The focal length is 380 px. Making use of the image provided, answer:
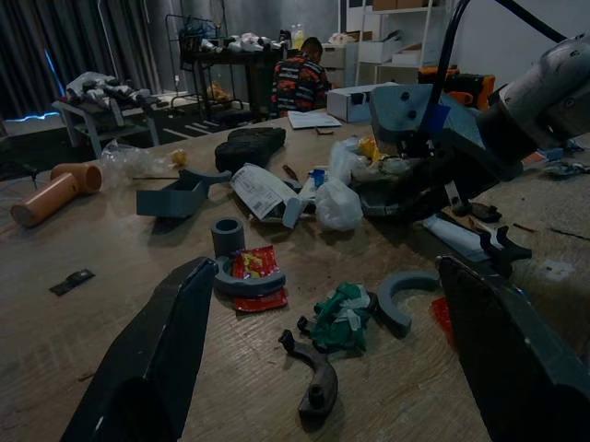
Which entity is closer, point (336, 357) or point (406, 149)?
point (336, 357)

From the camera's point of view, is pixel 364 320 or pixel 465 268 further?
pixel 364 320

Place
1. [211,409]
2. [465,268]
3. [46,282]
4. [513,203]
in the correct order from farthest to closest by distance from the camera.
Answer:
[513,203] > [46,282] > [211,409] > [465,268]

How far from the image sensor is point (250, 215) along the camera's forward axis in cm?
40.6

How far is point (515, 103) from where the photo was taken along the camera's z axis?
0.872 feet

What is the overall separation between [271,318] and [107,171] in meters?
0.374

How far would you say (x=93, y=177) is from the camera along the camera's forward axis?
1.646ft

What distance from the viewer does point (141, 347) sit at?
6.9 cm

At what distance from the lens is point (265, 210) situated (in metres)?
0.388

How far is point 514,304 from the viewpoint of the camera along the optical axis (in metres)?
0.077

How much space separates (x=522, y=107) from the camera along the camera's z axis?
263mm

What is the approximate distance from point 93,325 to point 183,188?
221 millimetres

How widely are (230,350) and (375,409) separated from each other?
9.8 cm

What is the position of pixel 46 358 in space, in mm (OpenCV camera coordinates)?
(-164, 92, 245)

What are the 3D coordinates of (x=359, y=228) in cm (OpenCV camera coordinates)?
(6.3, 1.1, 38.0)

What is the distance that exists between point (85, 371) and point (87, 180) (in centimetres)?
32.7

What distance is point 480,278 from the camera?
0.284 ft

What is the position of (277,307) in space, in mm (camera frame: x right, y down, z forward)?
(-14, 66, 280)

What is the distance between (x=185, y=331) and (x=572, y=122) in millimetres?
280

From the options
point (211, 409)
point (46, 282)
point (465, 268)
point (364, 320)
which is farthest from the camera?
point (46, 282)

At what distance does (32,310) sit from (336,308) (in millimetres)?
234

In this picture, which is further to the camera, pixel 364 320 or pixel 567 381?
pixel 364 320

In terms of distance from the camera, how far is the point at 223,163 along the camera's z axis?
522mm
